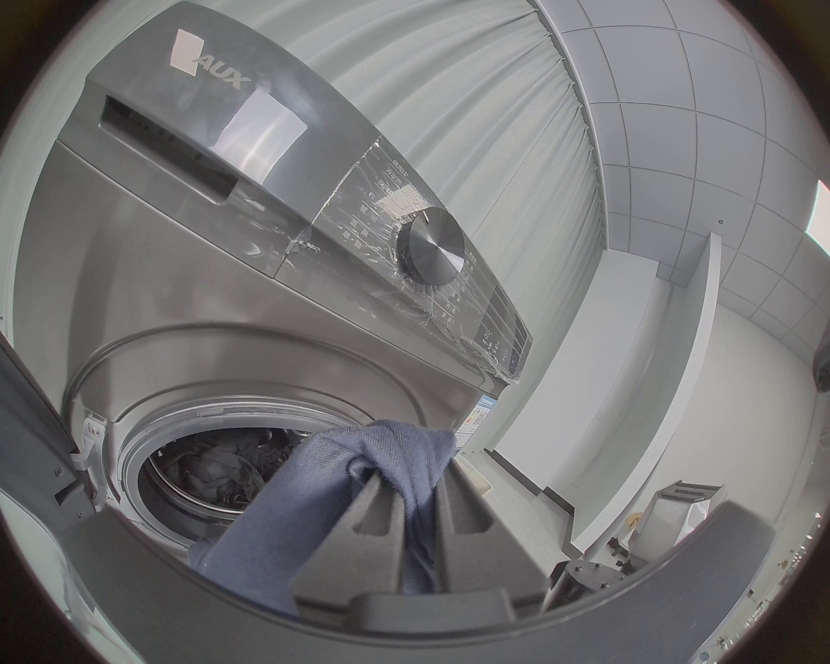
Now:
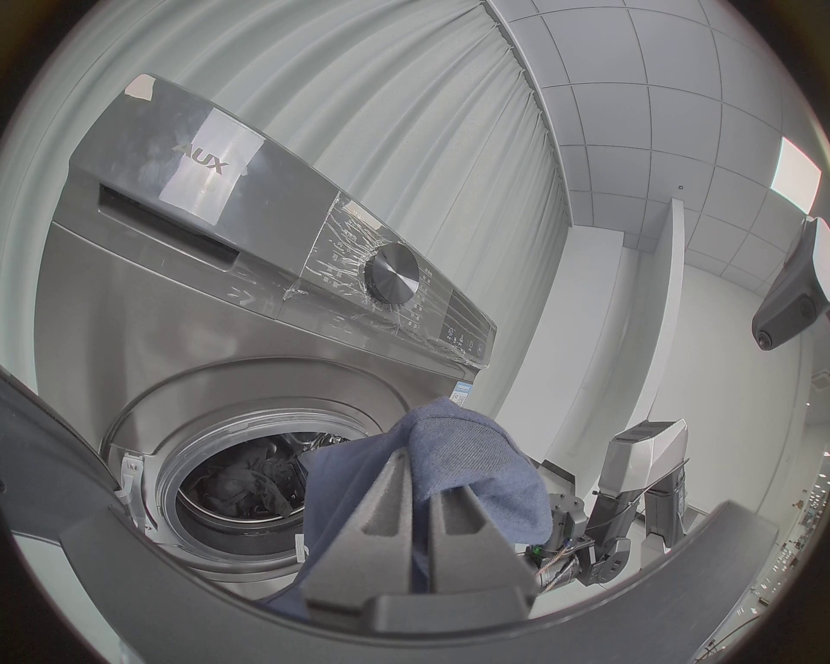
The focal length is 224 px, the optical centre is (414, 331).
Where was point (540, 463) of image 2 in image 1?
[541, 489]
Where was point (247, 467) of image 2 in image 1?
[235, 452]
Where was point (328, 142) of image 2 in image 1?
hidden
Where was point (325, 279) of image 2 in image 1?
[345, 235]
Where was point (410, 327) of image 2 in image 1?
[444, 320]
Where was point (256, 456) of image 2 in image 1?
[248, 440]
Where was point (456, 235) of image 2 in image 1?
[491, 241]
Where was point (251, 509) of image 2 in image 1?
[231, 497]
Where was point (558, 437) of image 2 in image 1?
[564, 466]
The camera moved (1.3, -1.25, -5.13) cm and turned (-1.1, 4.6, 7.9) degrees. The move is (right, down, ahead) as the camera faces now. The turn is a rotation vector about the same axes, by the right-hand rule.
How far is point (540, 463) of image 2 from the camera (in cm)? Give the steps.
Same point in image 1: (541, 489)
Lens distortion: too large to triangulate
Depth ~ 204.4 cm
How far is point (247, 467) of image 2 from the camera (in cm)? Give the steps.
Same point in image 1: (235, 452)
Lens distortion: too large to triangulate
Depth ~ 35.9 cm
